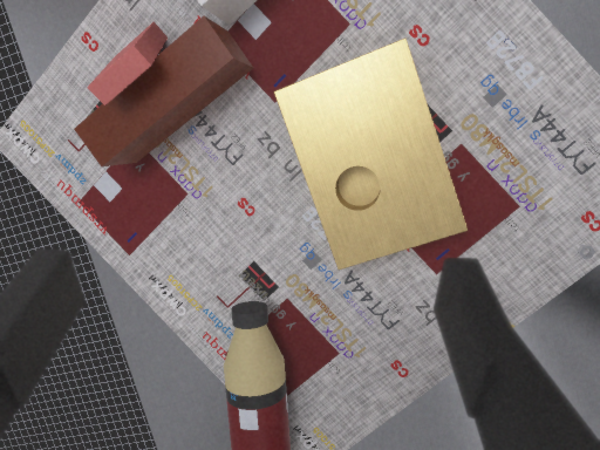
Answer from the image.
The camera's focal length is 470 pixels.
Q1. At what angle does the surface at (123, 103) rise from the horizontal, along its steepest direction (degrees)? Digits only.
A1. 0

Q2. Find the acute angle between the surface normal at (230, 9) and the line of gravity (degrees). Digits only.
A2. 90

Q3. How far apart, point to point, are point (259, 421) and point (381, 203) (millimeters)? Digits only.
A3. 202

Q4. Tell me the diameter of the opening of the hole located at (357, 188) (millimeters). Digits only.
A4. 34

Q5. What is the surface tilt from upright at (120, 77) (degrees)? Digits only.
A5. 63

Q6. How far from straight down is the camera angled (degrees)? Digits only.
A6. 15

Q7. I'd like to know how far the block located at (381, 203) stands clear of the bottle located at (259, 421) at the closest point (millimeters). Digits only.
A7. 69

